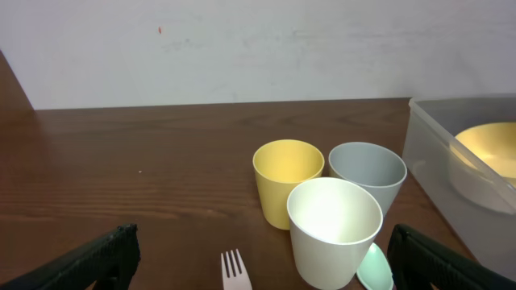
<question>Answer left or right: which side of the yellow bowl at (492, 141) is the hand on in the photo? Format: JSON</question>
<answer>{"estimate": "left"}</answer>
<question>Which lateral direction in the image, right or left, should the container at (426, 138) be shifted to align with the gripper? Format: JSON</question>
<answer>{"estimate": "left"}</answer>
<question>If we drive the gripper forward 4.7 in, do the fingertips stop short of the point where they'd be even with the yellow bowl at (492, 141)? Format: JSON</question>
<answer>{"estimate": true}</answer>
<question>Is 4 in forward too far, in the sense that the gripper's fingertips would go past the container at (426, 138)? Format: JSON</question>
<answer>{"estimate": false}</answer>
